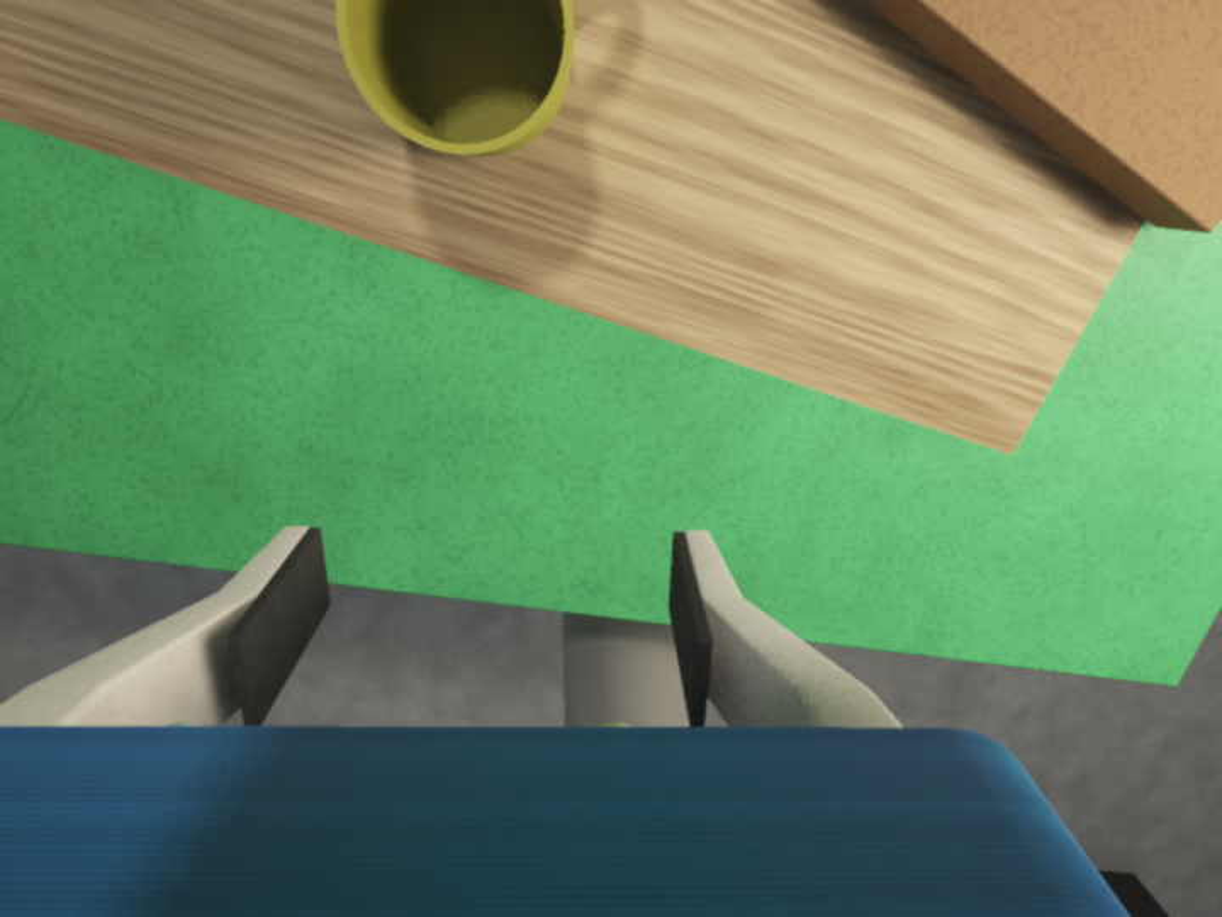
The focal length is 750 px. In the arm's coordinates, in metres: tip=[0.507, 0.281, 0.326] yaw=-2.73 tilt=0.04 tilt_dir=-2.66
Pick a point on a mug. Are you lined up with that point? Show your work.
Mug: pixel (460, 68)
Spot straight below the gripper: (533, 316)
Error right in the picture ~ -0.028 m
Error up in the picture ~ 0.100 m
Picture right, in the arm's axes = (cos(yaw), sin(yaw)) = (cos(-2.73), sin(-2.73)) = (-0.916, -0.400)
Picture up, in the arm's axes = (-sin(yaw), cos(yaw)) = (0.400, -0.916)
Move = error right * picture right + error up * picture up = -0.028 * (-0.916, -0.400) + 0.100 * (0.400, -0.916) = (0.066, -0.080) m
Target = tip + move = (0.507, 0.281) + (0.066, -0.080) = (0.573, 0.201) m
Length of the move = sqrt(0.066**2 + (-0.080)**2) = 0.104 m
Lined up (within 0.02 m)? 0.104 >= 0.02, so no
